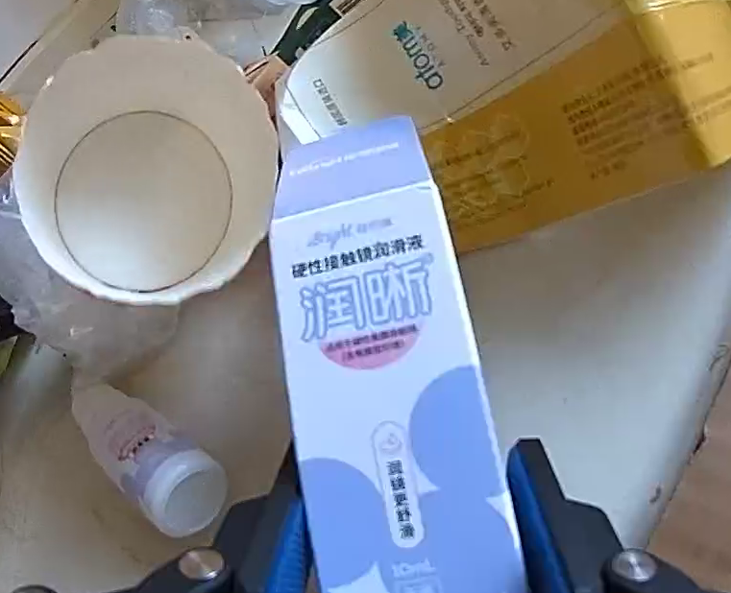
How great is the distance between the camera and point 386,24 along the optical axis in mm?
163

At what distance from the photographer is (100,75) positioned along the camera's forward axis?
122mm

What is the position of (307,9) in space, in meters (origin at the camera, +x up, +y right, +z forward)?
(0.100, -0.022, 0.187)

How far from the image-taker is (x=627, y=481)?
0.412 feet

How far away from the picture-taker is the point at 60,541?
0.168m

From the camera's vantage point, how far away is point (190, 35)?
0.674 feet

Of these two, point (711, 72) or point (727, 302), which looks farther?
point (727, 302)

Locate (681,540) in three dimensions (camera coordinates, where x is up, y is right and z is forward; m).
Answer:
(-0.054, 0.069, 0.108)

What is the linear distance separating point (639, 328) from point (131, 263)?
129 mm

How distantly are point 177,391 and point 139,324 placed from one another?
2.7 cm

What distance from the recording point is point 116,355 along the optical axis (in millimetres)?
167

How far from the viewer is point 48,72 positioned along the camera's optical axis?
0.894 feet

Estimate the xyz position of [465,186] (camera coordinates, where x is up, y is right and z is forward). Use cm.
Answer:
(3.0, 2.7, 15.9)

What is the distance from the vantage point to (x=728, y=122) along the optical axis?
115 mm

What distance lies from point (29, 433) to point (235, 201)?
5.40 inches

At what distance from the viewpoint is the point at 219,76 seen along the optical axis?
0.127 m

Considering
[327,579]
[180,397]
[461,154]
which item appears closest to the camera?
[327,579]

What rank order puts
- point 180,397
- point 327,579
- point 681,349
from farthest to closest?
point 180,397, point 681,349, point 327,579

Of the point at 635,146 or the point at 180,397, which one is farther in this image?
the point at 180,397

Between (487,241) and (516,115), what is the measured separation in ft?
0.123

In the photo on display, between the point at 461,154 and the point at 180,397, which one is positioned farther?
the point at 180,397

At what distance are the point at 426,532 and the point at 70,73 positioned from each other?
0.406 ft

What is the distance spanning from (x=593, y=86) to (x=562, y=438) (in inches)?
3.41
